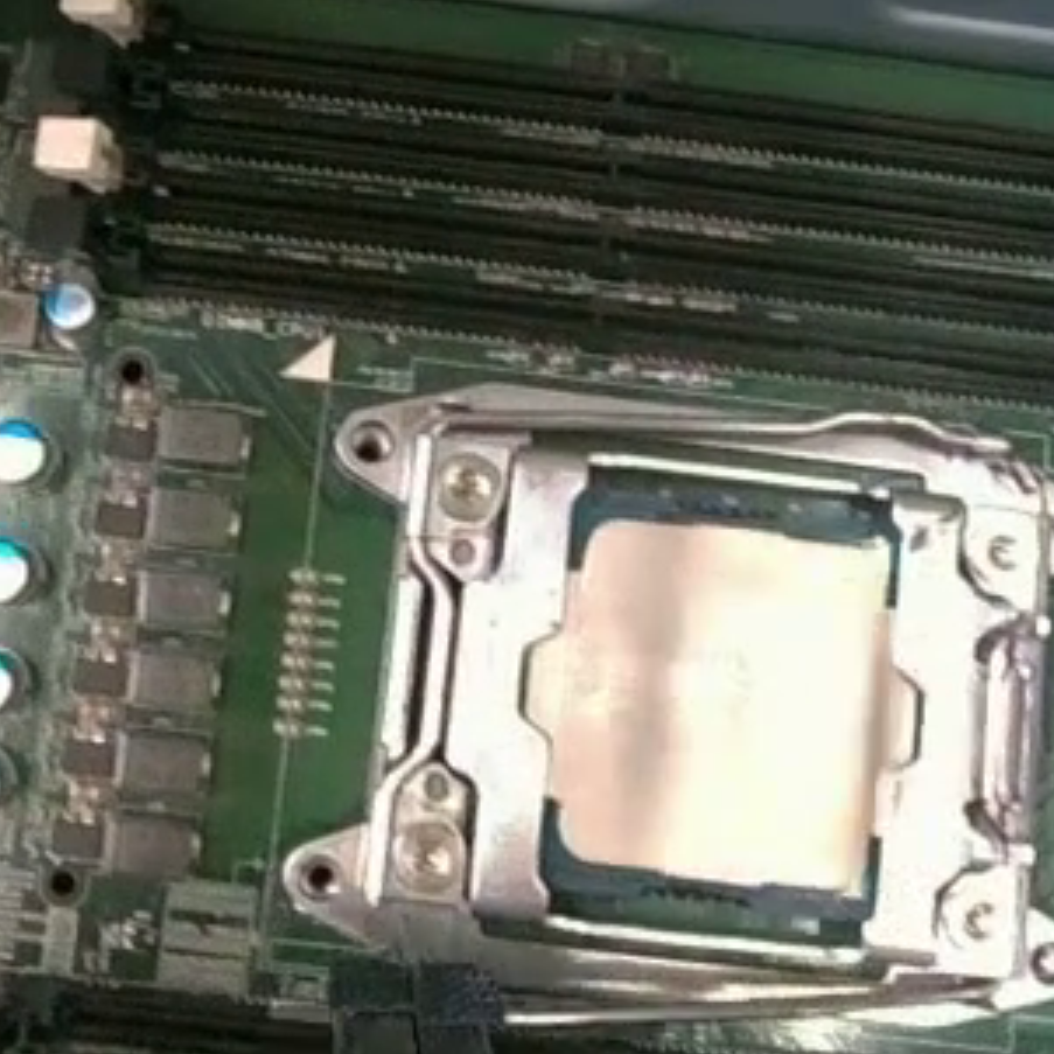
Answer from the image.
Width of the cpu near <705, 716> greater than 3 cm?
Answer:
yes
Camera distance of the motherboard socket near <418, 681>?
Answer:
It's about 17.7 cm away.
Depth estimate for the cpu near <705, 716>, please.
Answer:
The camera is 17.4 cm from the cpu near <705, 716>.
